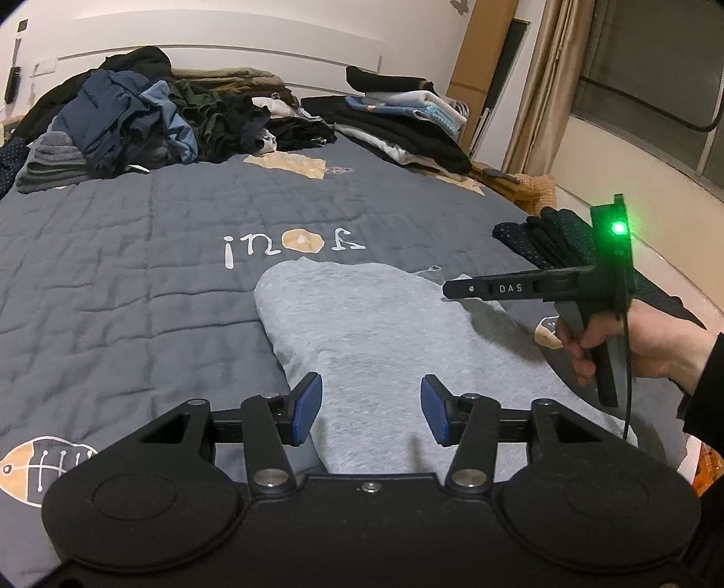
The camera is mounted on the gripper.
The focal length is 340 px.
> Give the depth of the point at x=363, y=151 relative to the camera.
The point at x=363, y=151 sits about 100.5 cm away.
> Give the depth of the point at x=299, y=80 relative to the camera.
The point at x=299, y=80 sits about 140.8 cm away.
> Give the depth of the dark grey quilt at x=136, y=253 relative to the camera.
The dark grey quilt at x=136, y=253 sits about 31.2 cm away.
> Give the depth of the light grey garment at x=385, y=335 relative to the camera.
The light grey garment at x=385, y=335 sits about 25.7 cm away.
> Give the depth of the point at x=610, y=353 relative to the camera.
The point at x=610, y=353 sits about 22.5 cm away.
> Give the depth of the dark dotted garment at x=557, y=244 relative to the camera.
The dark dotted garment at x=557, y=244 sits about 58.4 cm away.
